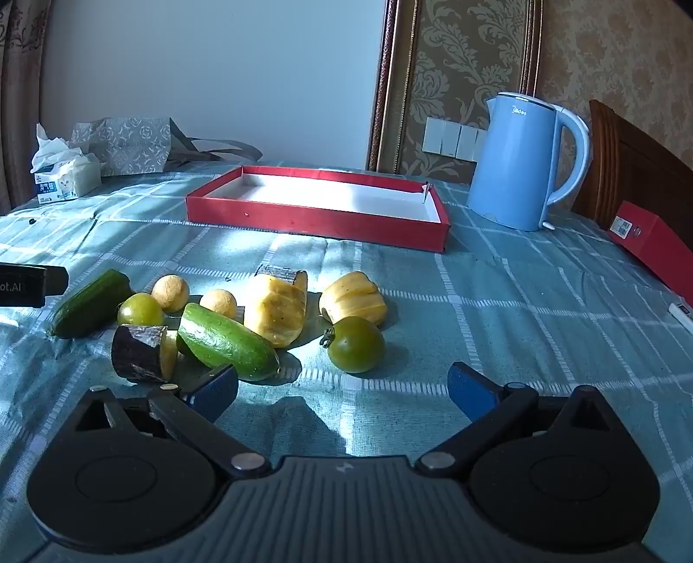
[request] Is distance camera to pixel (374,287) smaller than 60 centimeters? Reply YES or NO.
[reply] YES.
[request] For this image, determine the depth of pixel (556,159). No need to be exact.
[reply] Depth: 43 centimeters.
[request] In this picture, how far from the camera is pixel (293,347)? No need to be exact.
[reply] Its depth is about 21 centimeters.
[request] When you look at this photo, can you tell me which of the two, pixel (263,228) or pixel (318,108), is positioned farther away from the camera that took it?
[reply] My answer is pixel (318,108).
[request] how far away is pixel (293,347) from pixel (535,264)
No need to be exact.
[reply] It comes to 34 centimeters.
